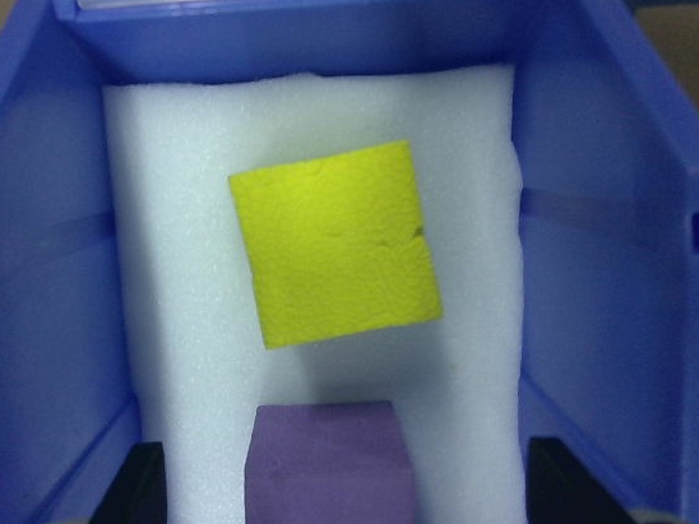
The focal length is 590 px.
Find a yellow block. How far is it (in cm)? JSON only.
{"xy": [337, 244], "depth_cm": 18.8}
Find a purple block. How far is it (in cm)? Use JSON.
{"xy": [332, 473], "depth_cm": 20.2}
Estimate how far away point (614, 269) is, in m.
0.175
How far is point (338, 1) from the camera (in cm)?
20.6
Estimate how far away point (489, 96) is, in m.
0.240
